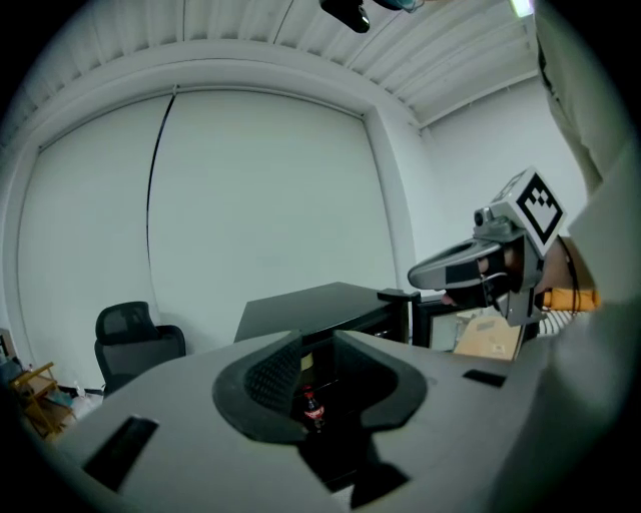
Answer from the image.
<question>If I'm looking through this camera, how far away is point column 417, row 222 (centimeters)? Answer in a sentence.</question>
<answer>Point column 417, row 222 sits 122.9 cm from the camera.</answer>
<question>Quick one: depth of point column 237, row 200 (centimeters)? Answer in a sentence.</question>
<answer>The z-distance from the camera to point column 237, row 200 is 78.2 cm.</answer>
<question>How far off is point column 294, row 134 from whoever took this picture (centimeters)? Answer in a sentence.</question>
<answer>By my estimate, point column 294, row 134 is 96.3 cm from the camera.</answer>
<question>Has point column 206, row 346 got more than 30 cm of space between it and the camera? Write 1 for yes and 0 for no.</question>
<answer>1</answer>
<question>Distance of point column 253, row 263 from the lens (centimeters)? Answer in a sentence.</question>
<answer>Point column 253, row 263 is at a depth of 80.8 cm.</answer>
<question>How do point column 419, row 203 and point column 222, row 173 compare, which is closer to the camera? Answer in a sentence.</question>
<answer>Between point column 222, row 173 and point column 419, row 203, the nearer to the camera turns out to be point column 222, row 173.</answer>
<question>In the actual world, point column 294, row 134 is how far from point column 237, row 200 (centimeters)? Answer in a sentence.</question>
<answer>The estimated distance from point column 237, row 200 to point column 294, row 134 is 69.4 cm.</answer>
